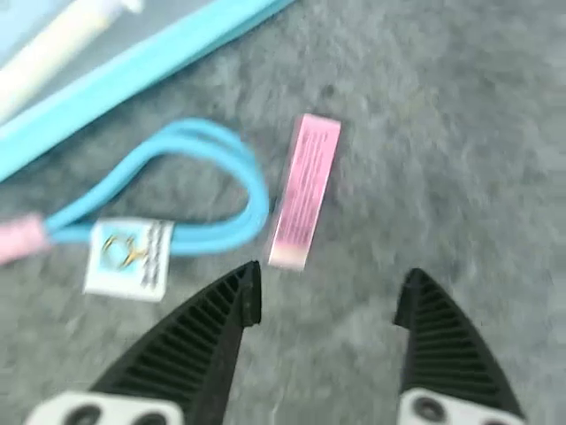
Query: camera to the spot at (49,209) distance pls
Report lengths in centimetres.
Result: 16.2 cm.
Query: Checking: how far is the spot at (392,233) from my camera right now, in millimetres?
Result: 185 mm.
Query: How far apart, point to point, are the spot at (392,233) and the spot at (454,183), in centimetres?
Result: 3.7 cm.
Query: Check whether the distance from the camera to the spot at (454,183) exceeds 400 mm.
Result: No.
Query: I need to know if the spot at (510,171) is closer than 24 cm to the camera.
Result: Yes.
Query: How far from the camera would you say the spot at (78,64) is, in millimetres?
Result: 155 mm.
